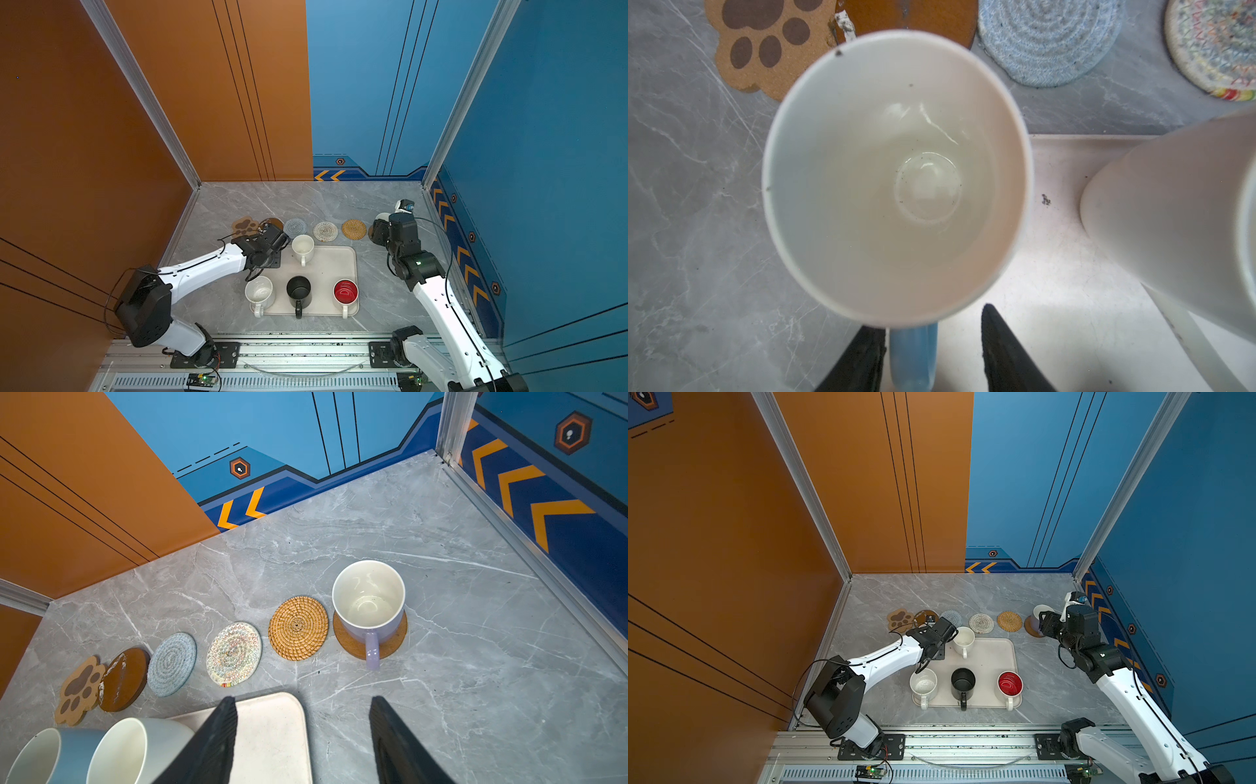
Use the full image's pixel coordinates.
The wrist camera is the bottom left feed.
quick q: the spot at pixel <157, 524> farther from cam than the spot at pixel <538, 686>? yes
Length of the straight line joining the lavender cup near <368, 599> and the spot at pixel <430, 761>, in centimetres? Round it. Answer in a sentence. The distance separating the lavender cup near <368, 599> and the spot at pixel <430, 761> is roughly 28 centimetres.
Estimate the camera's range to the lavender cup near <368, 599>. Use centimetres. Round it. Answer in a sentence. The depth of the lavender cup near <368, 599> is 34 centimetres.
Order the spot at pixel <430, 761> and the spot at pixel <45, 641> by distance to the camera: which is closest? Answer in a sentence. Between the spot at pixel <430, 761> and the spot at pixel <45, 641>, the one more in the foreground is the spot at pixel <430, 761>.
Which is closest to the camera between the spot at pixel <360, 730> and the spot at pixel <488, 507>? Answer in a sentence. In the comparison between the spot at pixel <360, 730> and the spot at pixel <488, 507>, the closer to the camera is the spot at pixel <360, 730>.
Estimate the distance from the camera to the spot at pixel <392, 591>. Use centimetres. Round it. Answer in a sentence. The depth at the spot at pixel <392, 591> is 29 centimetres.
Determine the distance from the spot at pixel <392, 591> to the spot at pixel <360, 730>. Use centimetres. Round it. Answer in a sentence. The vector from the spot at pixel <392, 591> to the spot at pixel <360, 730> has a length of 17 centimetres.
